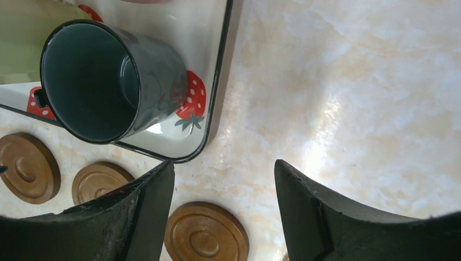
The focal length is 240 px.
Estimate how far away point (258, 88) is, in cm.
22.9
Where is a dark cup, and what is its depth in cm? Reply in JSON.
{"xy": [114, 74], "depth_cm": 24.1}
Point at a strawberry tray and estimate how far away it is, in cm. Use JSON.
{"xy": [194, 24], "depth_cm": 22.6}
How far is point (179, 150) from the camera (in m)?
0.269
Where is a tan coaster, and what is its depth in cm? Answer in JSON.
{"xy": [31, 176], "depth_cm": 34.4}
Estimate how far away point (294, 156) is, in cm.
23.7
